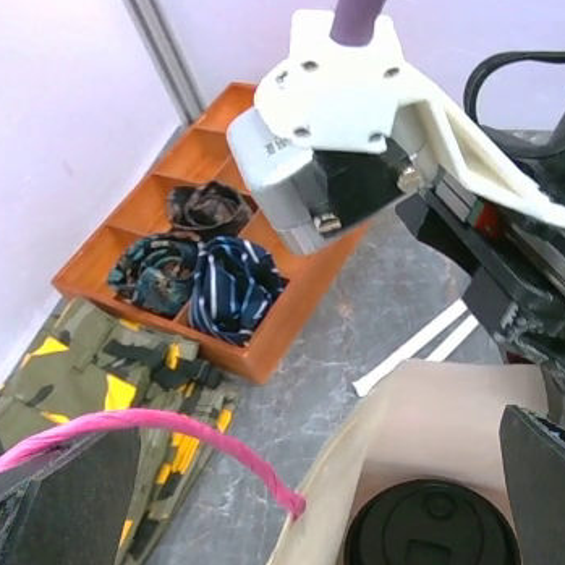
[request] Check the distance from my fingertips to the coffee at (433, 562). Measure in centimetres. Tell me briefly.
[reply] Right now, the coffee at (433, 562) is 19.4cm from the gripper tips.
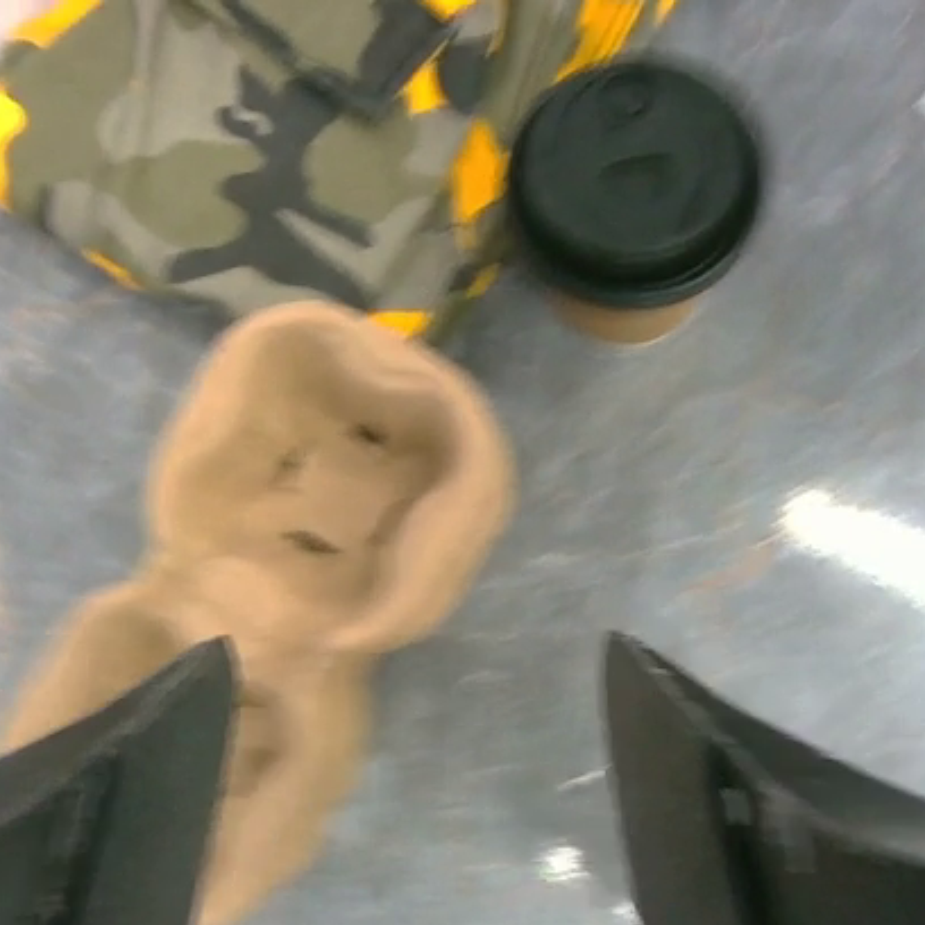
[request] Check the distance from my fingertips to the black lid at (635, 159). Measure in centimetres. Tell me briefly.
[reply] Right now, the black lid at (635, 159) is 21.1cm from the gripper tips.
